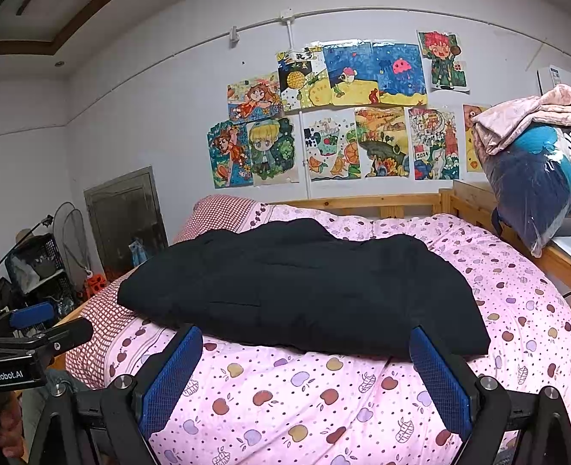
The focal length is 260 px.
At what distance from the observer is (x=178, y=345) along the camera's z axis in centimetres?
9.0

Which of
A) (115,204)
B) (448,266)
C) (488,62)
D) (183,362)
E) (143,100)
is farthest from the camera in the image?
(115,204)

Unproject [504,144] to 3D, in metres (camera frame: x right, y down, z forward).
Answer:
(0.555, -0.243, 0.478)

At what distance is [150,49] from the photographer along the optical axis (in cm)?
131.6

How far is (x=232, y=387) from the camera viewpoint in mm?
247

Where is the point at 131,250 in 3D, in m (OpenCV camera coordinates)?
(-1.178, 0.113, 1.761)

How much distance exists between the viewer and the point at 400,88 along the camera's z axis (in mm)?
1087

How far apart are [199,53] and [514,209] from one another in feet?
5.542

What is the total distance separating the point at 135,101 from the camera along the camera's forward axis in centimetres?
145.9

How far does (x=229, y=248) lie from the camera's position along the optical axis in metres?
0.411

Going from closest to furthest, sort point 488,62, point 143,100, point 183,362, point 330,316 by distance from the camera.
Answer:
1. point 183,362
2. point 330,316
3. point 488,62
4. point 143,100

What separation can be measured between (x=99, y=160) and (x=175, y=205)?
903mm

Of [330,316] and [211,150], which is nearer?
[330,316]

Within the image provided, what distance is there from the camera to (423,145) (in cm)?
114.6

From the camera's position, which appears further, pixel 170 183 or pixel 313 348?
pixel 170 183

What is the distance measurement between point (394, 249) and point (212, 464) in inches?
16.22

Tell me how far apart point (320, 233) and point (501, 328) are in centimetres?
34.4

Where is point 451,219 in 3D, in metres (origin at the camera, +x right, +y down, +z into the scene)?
(0.526, -0.049, 0.722)

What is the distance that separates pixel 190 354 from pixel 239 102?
4.768ft

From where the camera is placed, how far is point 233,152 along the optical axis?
1.406m

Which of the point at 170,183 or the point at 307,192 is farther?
the point at 170,183

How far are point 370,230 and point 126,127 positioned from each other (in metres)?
1.768

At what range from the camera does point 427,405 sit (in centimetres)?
20.0
